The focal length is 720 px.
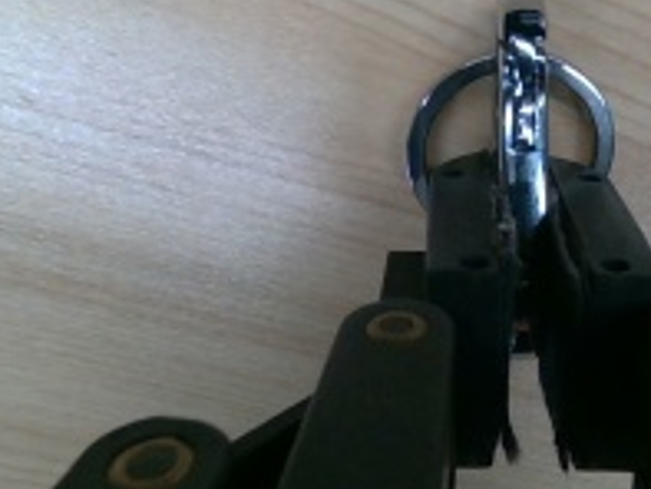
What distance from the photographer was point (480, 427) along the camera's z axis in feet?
0.27

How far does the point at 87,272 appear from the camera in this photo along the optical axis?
118mm

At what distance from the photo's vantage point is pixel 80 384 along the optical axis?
4.95 inches

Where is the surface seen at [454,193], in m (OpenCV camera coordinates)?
(0.016, -0.006, 0.086)

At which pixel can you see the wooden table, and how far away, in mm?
(87, 44), 105 mm

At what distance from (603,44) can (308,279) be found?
57mm

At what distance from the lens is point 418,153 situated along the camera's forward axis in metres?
0.11

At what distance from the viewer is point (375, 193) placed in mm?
110

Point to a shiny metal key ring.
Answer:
(510, 107)

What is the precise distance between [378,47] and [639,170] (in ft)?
0.15

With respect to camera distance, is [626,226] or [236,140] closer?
[626,226]

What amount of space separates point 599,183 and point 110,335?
0.08 meters

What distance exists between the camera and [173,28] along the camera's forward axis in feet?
0.34

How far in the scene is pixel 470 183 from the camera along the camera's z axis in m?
0.09

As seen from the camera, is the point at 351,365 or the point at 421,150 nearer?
the point at 351,365

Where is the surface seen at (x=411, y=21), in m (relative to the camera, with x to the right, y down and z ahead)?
(0.012, -0.032, 0.100)

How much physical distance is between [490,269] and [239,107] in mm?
49

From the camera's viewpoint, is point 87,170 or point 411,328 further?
point 87,170

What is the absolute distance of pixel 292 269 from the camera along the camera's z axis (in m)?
0.12
